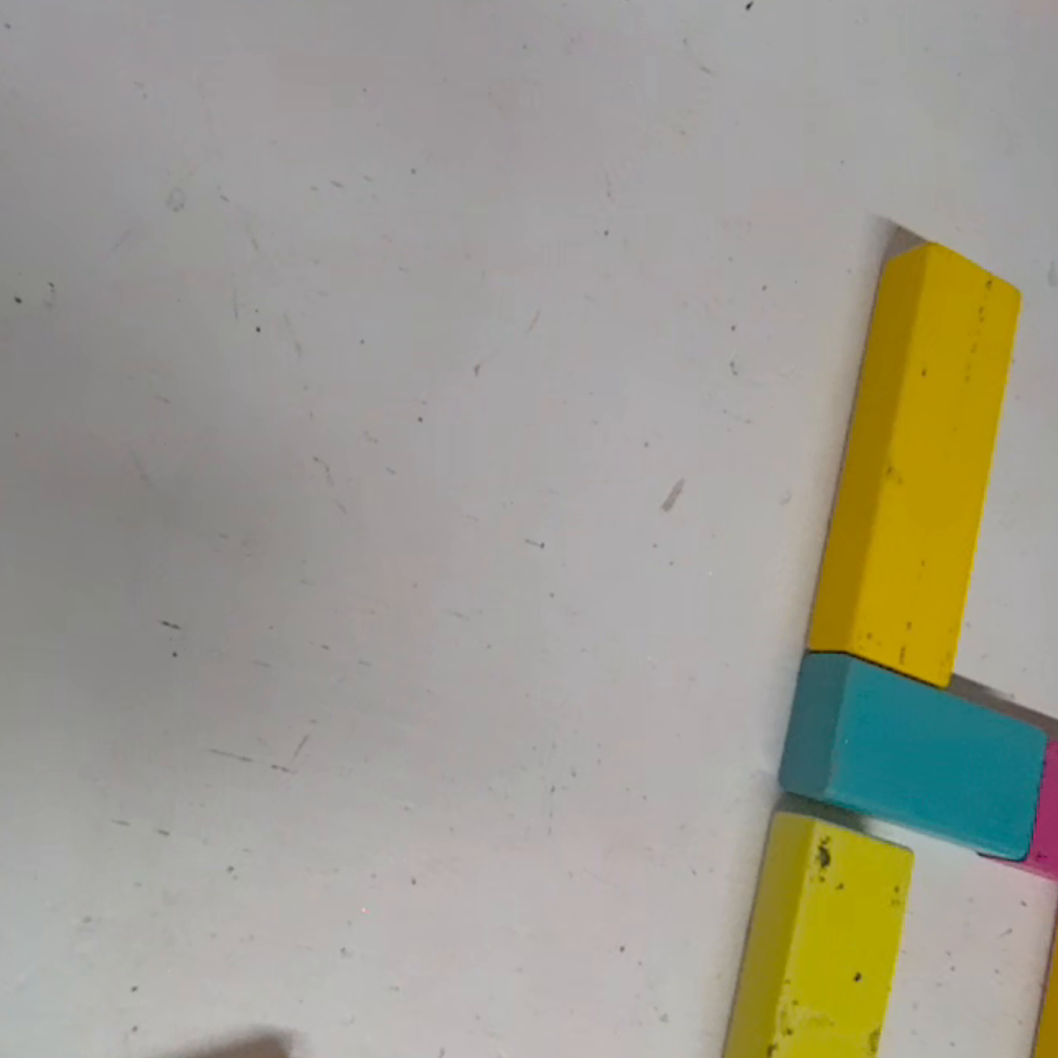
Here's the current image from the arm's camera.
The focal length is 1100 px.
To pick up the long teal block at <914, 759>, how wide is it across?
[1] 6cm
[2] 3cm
[2] 3cm
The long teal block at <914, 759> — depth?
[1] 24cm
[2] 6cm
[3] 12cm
[1] 24cm
